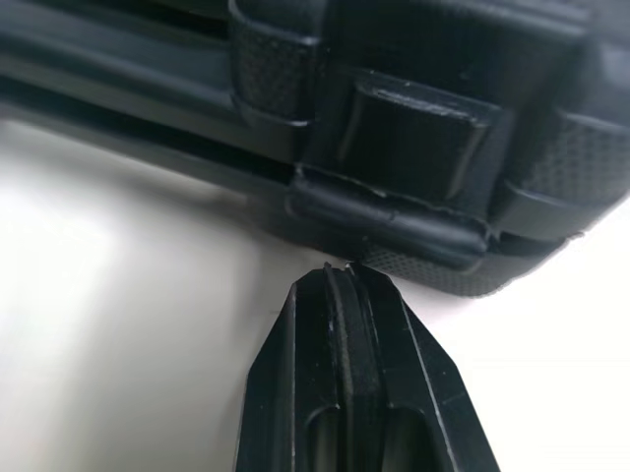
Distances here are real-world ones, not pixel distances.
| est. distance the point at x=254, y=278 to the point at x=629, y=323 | 98 mm |
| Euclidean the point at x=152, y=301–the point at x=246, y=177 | 45 mm |
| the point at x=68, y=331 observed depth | 88 mm |
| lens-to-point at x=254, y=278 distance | 96 mm |
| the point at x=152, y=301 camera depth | 92 mm |
